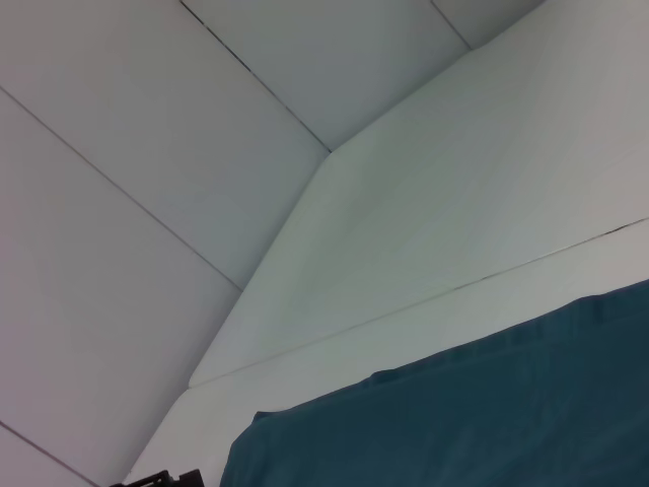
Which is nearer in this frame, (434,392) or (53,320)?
(434,392)

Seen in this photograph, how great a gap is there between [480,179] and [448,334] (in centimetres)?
22.3

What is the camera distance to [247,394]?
727 mm

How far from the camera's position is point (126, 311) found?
953 mm

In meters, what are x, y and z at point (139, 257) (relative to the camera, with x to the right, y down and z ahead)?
(-0.306, 0.018, 0.990)

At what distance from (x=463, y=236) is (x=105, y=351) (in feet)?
1.942

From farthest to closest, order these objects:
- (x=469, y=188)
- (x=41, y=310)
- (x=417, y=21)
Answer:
(x=417, y=21), (x=41, y=310), (x=469, y=188)

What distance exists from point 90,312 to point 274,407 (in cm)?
41.3

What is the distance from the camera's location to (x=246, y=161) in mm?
1156

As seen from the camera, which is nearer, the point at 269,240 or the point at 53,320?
the point at 53,320

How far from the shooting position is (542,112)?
650 mm

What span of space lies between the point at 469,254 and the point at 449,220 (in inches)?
3.30

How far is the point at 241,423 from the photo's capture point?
2.230 feet

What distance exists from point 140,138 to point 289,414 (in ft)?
2.049

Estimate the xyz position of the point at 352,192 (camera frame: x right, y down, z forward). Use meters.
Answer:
(0.035, -0.086, 0.982)

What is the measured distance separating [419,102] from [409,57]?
0.081 m

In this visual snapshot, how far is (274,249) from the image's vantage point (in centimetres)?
110.5

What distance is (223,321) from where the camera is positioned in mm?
1051

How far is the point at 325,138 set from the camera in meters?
1.253

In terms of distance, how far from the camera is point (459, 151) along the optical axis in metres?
0.749

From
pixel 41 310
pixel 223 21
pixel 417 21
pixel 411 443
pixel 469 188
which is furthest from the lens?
pixel 223 21

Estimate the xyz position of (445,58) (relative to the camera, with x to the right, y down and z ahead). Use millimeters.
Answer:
(193, -314, 1033)

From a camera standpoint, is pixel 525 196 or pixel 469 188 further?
pixel 469 188
